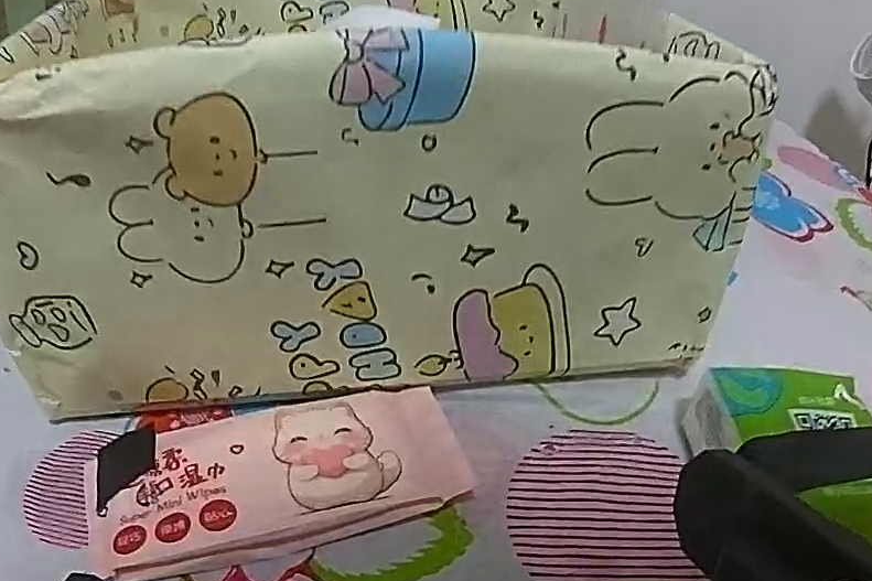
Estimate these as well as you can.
Does dragging the pink wipes pack rightward take it away from the middle of the image? -> no
After exchanging the two side halves of this picture, would the right half contain the pink wipes pack? -> yes
